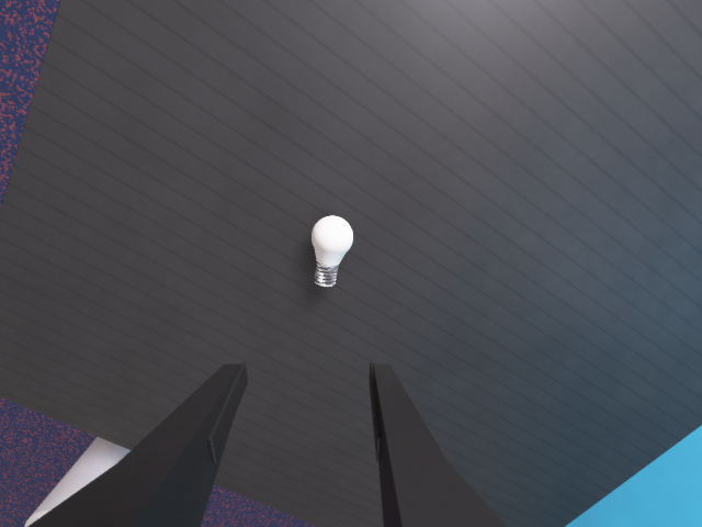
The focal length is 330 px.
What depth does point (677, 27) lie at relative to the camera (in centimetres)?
20.2

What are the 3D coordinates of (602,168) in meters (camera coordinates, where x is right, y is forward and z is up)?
(0.178, 0.231, 0.067)

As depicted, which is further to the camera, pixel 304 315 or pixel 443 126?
pixel 304 315

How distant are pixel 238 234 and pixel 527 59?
22.7 centimetres

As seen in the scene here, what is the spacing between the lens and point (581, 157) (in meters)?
0.23

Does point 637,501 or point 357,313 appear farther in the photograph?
point 637,501

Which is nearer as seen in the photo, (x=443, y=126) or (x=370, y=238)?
(x=443, y=126)

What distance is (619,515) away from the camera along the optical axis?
42.2cm

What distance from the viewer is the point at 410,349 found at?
28.4 centimetres

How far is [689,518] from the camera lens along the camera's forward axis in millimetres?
369

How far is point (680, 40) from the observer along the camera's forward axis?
8.04 inches

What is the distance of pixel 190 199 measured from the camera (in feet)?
0.78

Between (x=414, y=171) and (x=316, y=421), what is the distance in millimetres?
242

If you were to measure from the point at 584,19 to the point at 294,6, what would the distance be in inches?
6.95

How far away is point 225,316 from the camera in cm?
27.1

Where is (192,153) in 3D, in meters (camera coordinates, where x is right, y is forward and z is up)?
(-0.109, 0.225, 0.076)

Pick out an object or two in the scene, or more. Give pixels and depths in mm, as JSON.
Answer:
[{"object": "bulb", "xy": [330, 247], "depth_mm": 219}]

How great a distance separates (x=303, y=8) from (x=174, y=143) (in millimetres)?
119
